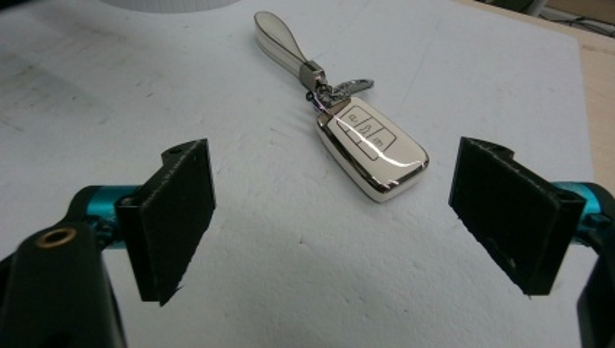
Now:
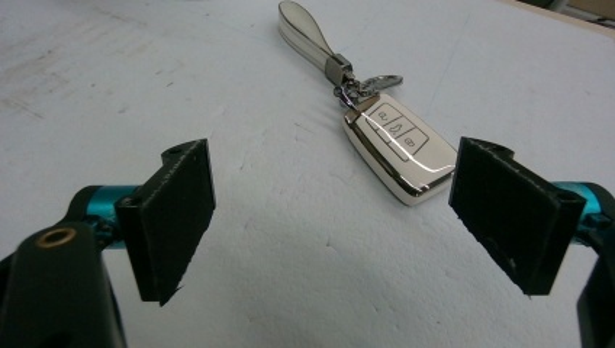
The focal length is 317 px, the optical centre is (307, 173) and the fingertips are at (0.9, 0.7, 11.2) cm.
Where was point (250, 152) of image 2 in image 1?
[227, 157]
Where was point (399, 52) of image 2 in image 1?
[371, 57]
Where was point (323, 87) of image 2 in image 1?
[298, 93]
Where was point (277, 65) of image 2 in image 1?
[254, 74]
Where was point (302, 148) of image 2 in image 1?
[277, 152]
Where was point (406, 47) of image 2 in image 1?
[378, 52]
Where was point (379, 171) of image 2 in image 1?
[349, 171]
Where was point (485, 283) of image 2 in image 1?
[450, 272]
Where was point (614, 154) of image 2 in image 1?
[574, 148]
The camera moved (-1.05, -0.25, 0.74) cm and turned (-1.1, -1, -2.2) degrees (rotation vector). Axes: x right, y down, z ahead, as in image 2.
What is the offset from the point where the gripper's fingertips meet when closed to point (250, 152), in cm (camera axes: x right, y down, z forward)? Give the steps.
Same point in image 1: (227, 157)
Lens distortion: small
Corrected for the turn = (227, 157) rotated by (1.1, 1, 2.2) degrees = (234, 148)
Parallax in x = 234 − 250 = -16 px
Pixels from centre = 234 − 307 = -73 px
Depth = (focal length × move right − pixels from centre × move ahead) / parallax = (317 × (-1.05) − (-73) × 0.74) / (-16) = (-332.85 − (-54.02)) / (-16) = -278.83 / (-16) = 17.4 cm
Right of the camera = (x − centre x) × depth / focal length = (250 − 307) × 17.4 / 317 = -3.1 cm
Down from the camera = (y − centre y) × depth / focal length = (152 − 173) × 17.4 / 317 = -1.2 cm
Offset = (right, down, depth) − fingertips = (-3.1, -1.2, 17.4) − (0.9, 0.7, 11.2) = (-4.0, -1.9, 6.2) cm
Between the fingers? no
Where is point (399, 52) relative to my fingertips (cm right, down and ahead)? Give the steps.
Same point in image 1: (371, 57)
Lens distortion: small
Corrected for the turn = (371, 57) rotated by (1.1, 1, 2.2) degrees = (382, 52)
Parallax in x = 382 − 399 = -17 px
Pixels from centre = 382 − 307 = 75 px
Depth = (focal length × move right − pixels from centre × move ahead) / parallax = (317 × (-1.05) − 75 × 0.74) / (-17) = (-332.85 − 55.5) / (-17) = -388.35 / (-17) = 22.8 cm
Right of the camera = (x − centre x) × depth / focal length = (399 − 307) × 22.8 / 317 = 6.6 cm
Down from the camera = (y − centre y) × depth / focal length = (52 − 173) × 22.8 / 317 = -8.7 cm
Offset = (right, down, depth) − fingertips = (6.6, -8.7, 22.8) − (0.9, 0.7, 11.2) = (5.7, -9.4, 11.6) cm
Between the fingers? no
